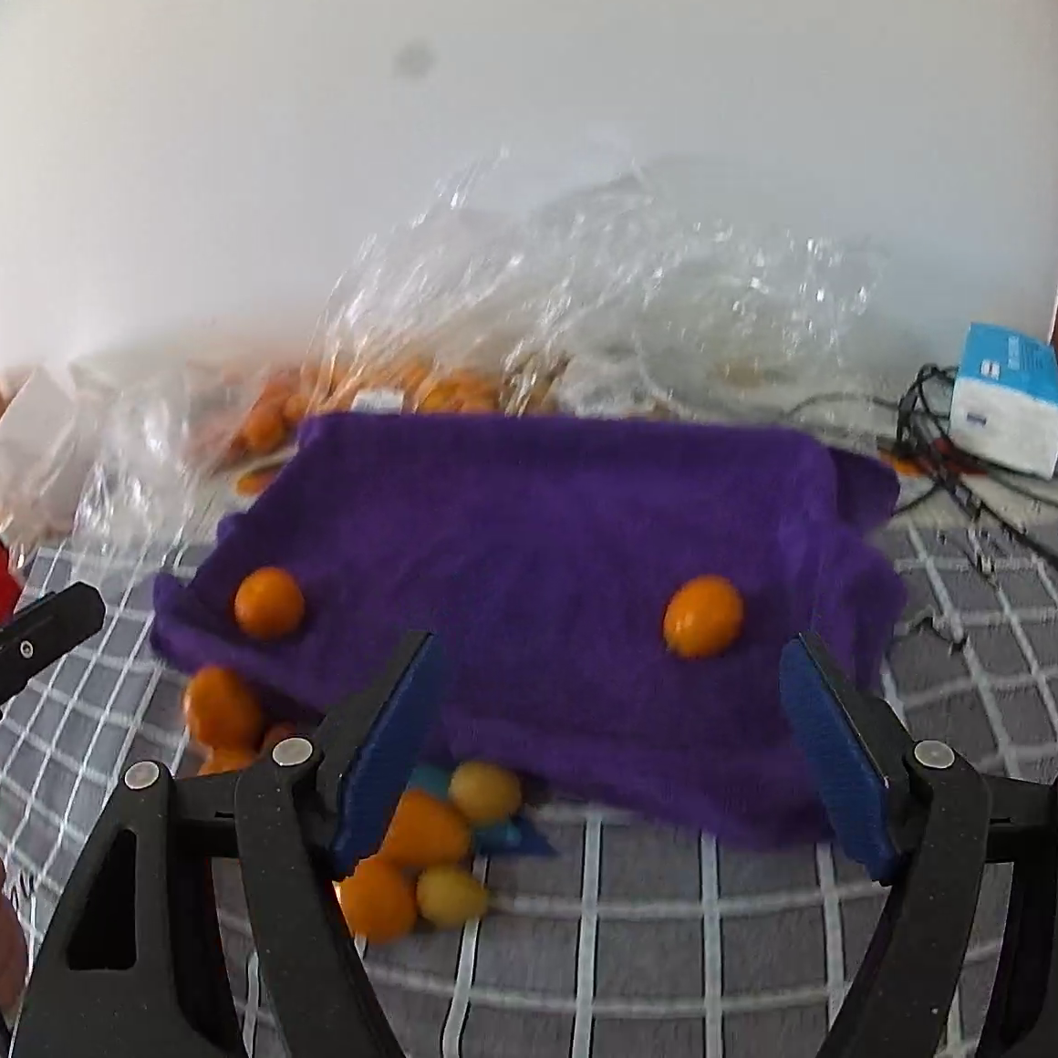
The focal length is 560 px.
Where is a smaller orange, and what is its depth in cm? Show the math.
Location: (705, 611)
Edges: (703, 576), (703, 657)
Span in pixels = 657 - 576 = 81 px
Actual span ~ 3.4 cm
Depth = focal length * actual span / span in pixels = 560 * 3.4 / 81 = 23.5 cm
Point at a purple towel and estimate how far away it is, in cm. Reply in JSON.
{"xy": [544, 545], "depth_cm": 30.3}
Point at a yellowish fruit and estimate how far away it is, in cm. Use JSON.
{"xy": [482, 792], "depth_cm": 18.0}
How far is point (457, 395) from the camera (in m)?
0.397
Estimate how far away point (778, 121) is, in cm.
35.3
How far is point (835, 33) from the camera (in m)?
0.300
